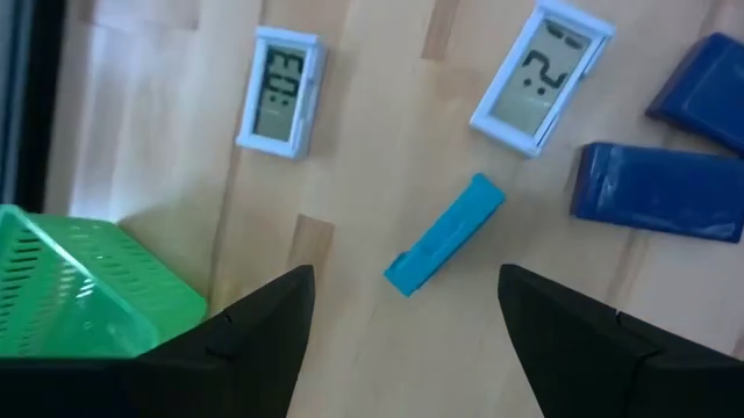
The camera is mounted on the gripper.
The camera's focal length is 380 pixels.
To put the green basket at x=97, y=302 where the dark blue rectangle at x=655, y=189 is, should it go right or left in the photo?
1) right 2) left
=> 1)
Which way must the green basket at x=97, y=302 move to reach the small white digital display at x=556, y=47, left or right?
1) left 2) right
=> 2)
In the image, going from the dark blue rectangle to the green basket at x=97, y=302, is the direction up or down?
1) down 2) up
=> 1)
